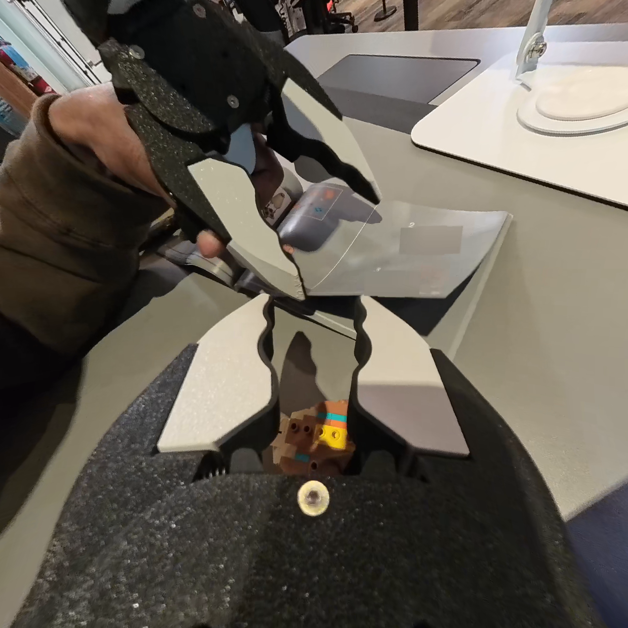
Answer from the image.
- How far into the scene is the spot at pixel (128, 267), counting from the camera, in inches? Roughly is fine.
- 11 inches
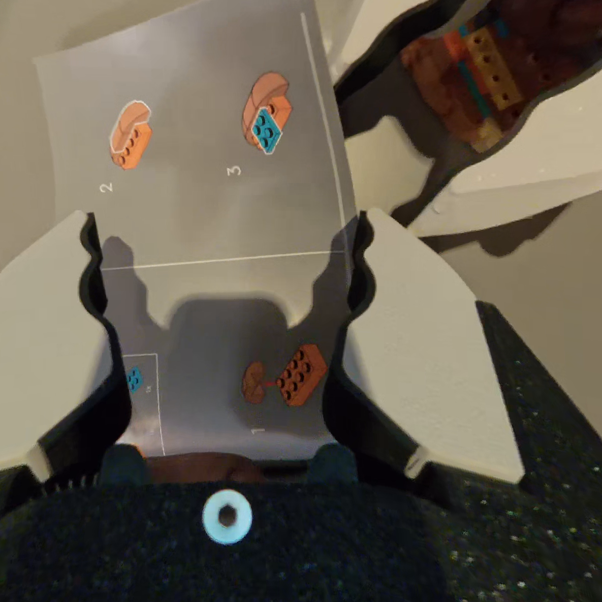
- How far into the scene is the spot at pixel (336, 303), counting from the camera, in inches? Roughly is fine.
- 6 inches
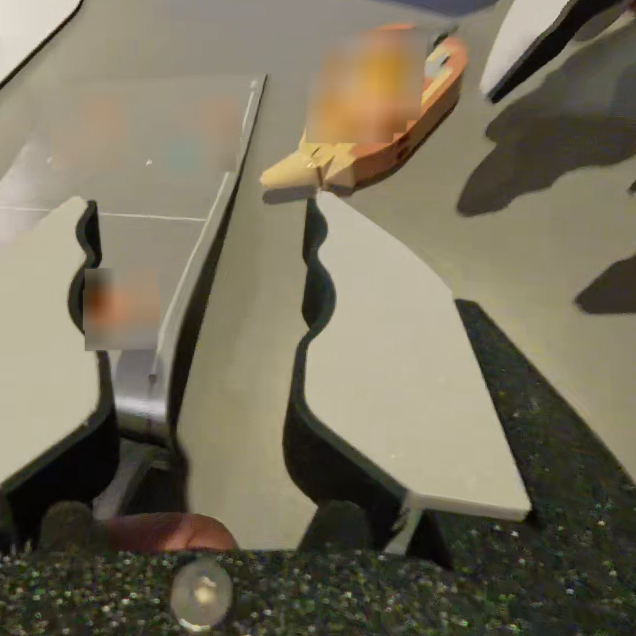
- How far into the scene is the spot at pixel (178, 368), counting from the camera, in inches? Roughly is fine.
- 8 inches
